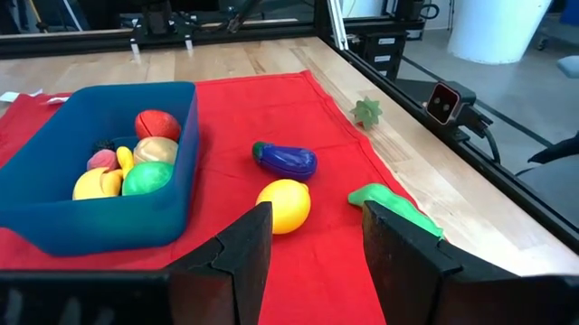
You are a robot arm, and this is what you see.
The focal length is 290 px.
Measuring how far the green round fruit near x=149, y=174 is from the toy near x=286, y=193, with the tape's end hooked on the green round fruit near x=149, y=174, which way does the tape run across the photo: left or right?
Right
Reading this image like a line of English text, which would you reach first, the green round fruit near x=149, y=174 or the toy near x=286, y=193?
The green round fruit
